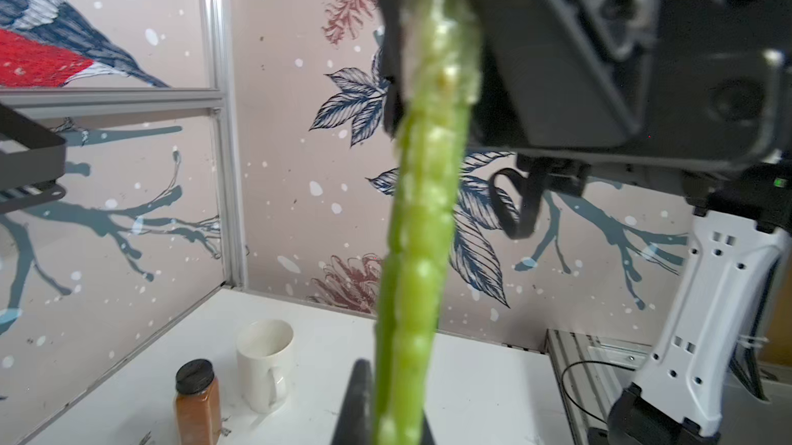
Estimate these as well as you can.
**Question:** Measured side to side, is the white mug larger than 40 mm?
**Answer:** yes

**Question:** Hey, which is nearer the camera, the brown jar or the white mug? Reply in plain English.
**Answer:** For the brown jar versus the white mug, closer to the camera is the brown jar.

